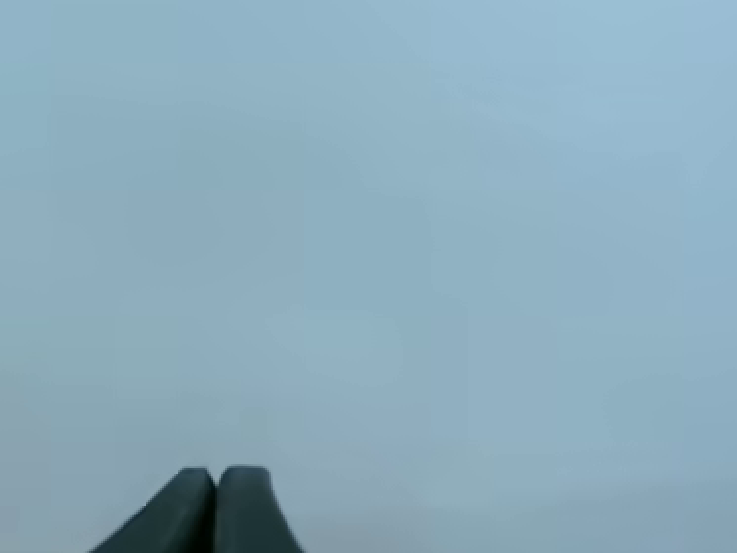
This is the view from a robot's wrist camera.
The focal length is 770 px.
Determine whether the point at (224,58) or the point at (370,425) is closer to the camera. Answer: the point at (224,58)
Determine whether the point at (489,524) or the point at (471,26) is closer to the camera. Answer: the point at (471,26)
